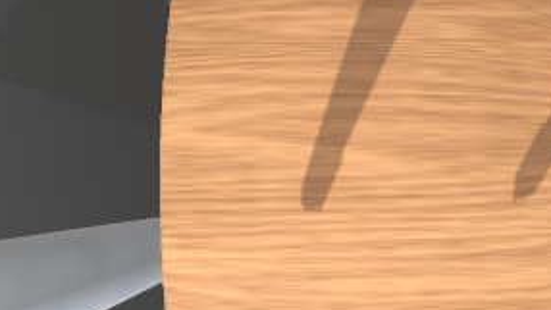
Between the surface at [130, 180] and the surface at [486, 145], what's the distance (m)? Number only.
0.662
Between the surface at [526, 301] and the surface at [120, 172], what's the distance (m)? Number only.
0.655
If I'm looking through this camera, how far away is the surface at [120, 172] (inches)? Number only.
27.7
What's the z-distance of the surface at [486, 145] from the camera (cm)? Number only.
16.9
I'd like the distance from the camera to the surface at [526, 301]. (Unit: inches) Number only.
6.3
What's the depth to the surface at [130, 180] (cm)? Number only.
73.7
